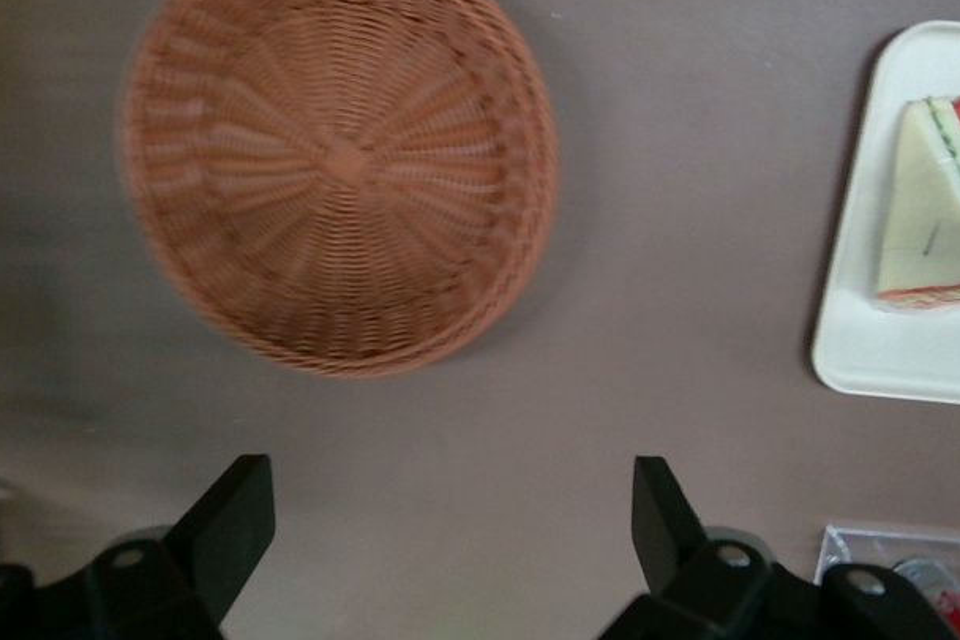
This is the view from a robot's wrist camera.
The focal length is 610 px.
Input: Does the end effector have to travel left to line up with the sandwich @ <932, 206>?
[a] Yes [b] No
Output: b
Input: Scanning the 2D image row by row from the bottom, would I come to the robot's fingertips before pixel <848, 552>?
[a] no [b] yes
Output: a
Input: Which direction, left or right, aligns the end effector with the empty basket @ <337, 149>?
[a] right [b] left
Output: b
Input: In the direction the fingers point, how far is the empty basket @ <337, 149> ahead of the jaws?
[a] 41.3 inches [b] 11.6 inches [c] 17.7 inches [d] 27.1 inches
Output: b
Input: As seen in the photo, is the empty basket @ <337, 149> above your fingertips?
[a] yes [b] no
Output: a
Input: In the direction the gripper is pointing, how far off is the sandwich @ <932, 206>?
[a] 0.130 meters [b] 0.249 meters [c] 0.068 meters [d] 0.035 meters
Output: b
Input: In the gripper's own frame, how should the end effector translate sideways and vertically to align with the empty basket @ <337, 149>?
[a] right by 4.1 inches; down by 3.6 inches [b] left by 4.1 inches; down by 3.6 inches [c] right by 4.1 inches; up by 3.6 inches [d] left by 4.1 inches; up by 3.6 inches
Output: d
